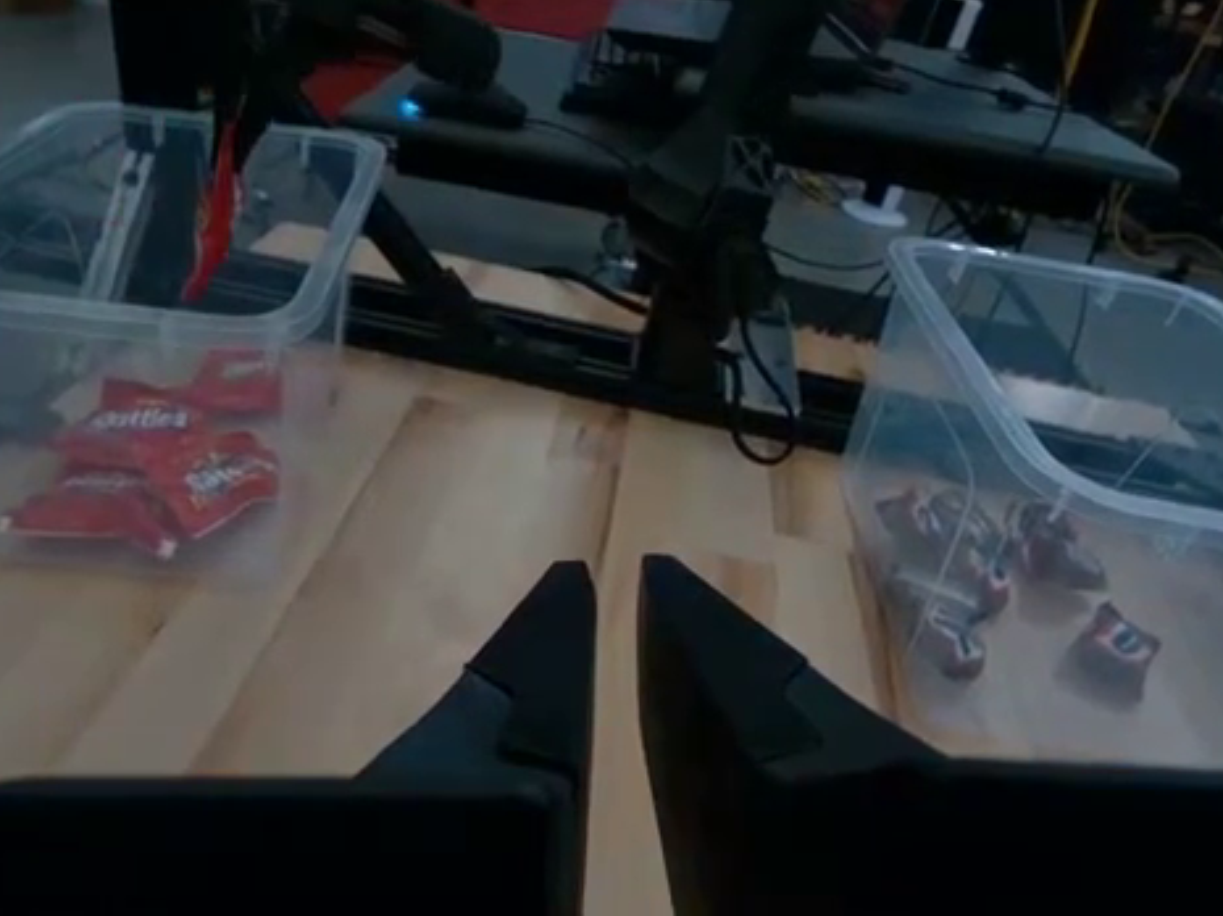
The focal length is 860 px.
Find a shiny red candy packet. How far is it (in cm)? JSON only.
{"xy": [235, 385], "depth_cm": 34.1}
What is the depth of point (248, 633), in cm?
38.5
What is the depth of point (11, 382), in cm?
33.1
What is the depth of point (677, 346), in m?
0.567
